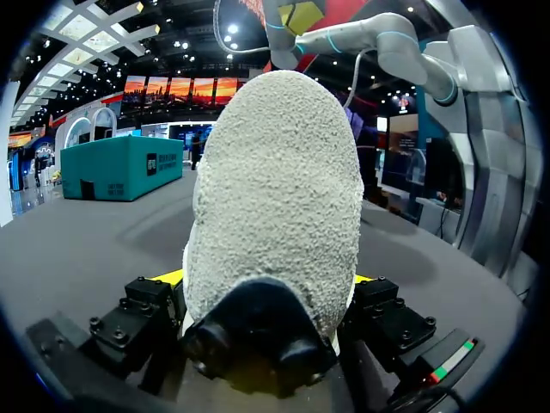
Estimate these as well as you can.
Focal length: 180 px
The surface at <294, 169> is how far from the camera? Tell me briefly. Roughly 61 mm.
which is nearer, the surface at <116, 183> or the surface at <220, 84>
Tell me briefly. The surface at <116, 183>, I think.
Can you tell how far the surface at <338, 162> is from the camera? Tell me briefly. Somewhere near 63 mm.
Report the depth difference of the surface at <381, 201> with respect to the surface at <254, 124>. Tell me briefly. 3431 mm farther.
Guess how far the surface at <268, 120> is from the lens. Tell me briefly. Looks like 63 mm.
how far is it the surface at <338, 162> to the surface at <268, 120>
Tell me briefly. Best guess: 30 mm.
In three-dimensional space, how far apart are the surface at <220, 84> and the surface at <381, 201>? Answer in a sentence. The distance is about 5691 mm.
